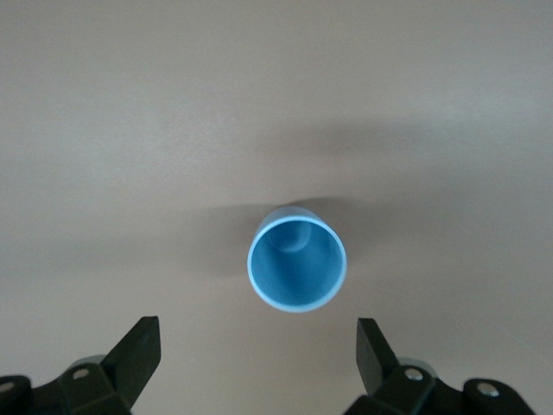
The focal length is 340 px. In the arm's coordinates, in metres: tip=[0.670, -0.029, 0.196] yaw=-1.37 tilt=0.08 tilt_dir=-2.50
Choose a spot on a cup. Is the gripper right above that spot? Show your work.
Cup: pixel (296, 264)
Spot straight below the gripper: (261, 258)
Error right in the picture ≈ 0.034 m
Error up in the picture ≈ -0.019 m
Picture right, in the arm's axes = (cos(yaw), sin(yaw)) = (cos(-1.37), sin(-1.37)) = (0.199, -0.980)
Picture up, in the arm's axes = (-sin(yaw), cos(yaw)) = (0.980, 0.199)
Move = error right × picture right + error up × picture up = 0.034 × (0.199, -0.980) + (-0.019) × (0.980, 0.199) = (-0.012, -0.037) m
Target = tip + move = (0.670, -0.029) + (-0.012, -0.037) = (0.658, -0.066) m
Length of the move = √((-0.012)² + (-0.037)²) = 0.039 m
Lined up (within 0.02 m)? 0.039 ≥ 0.02, so no
